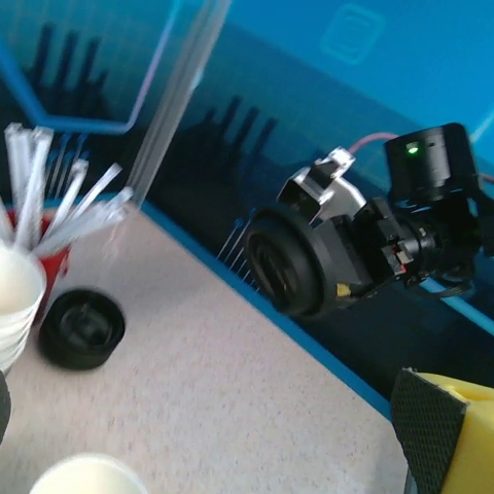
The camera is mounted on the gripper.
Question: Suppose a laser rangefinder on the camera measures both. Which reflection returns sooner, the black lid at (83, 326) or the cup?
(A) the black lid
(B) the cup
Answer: B

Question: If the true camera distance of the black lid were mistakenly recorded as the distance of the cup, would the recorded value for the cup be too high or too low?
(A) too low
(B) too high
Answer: B

